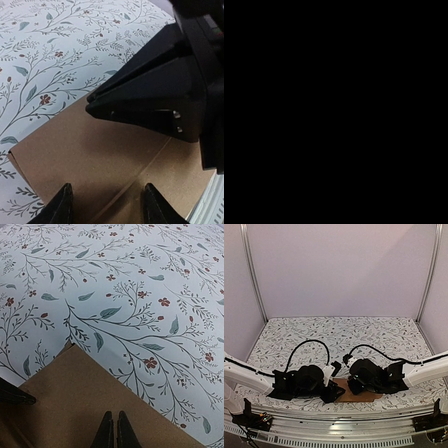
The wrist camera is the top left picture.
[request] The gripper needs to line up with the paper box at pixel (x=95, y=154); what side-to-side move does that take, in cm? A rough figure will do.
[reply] 1 cm left
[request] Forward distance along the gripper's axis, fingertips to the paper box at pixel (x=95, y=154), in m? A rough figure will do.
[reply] ~0.03 m
